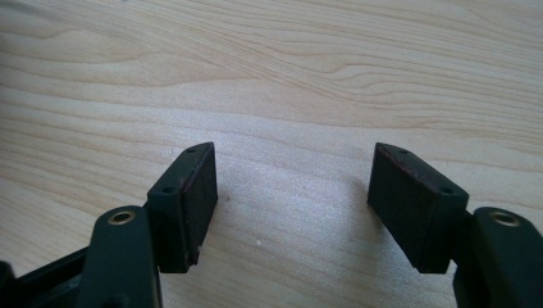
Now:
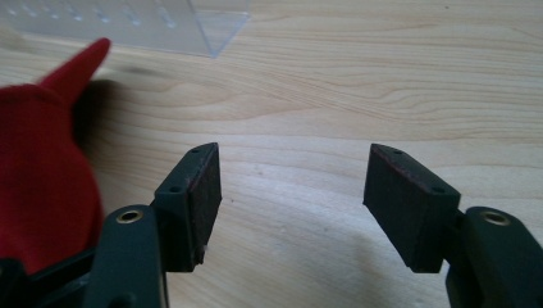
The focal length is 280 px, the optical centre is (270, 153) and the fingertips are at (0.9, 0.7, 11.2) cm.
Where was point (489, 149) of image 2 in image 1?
[445, 142]
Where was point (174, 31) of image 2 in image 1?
out of view
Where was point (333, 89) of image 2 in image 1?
[276, 56]
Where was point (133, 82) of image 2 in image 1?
[3, 22]
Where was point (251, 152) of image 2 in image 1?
[167, 131]
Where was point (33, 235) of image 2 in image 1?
out of view
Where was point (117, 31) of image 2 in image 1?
out of view
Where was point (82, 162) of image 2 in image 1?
out of view
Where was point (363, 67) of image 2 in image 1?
[312, 33]
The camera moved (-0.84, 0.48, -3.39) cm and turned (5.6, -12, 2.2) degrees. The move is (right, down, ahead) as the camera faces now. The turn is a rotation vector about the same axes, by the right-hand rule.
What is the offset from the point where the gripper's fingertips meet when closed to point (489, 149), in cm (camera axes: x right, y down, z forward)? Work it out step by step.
Same point in image 1: (445, 142)
Lens distortion: small
Corrected for the turn = (445, 142) rotated by (-5.6, 12, -2.2) degrees = (540, 161)
Shift in x = 540 - 489 = 51 px
Pixels from centre = 540 - 270 = 270 px
Depth = (focal length * move right - pixels from centre * move ahead) / shift = (280 * (-0.84) - 270 * (-3.39)) / 51 = (-235.2 - (-915.3)) / 51 = 680.1 / 51 = 13.3 cm
Right of the camera = (x - centre x) * depth / focal length = (489 - 270) * 13.3 / 280 = 10.4 cm
Down from the camera = (y - centre y) * depth / focal length = (149 - 153) * 13.3 / 280 = -0.2 cm
From the fingertips = (right, down, depth) - fingertips = (10.4, -0.2, 13.3) - (0.9, 0.7, 11.2) = (9.5, -0.9, 2.1) cm
Would closing now pinch that exact spot? no
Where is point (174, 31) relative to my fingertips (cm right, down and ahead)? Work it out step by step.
Same point in image 1: out of view, so can't triangulate
Estimated depth: about 22.0 cm
Right of the camera = (x - centre x) * depth / focal length = (174 - 270) * 22.0 / 280 = -7.5 cm
Down from the camera = (y - centre y) * depth / focal length = (31 - 153) * 22.0 / 280 = -9.6 cm
From the fingertips = (right, down, depth) - fingertips = (-7.5, -9.6, 22.0) - (0.9, 0.7, 11.2) = (-8.4, -10.3, 10.8) cm
Would closing now pinch that exact spot? no
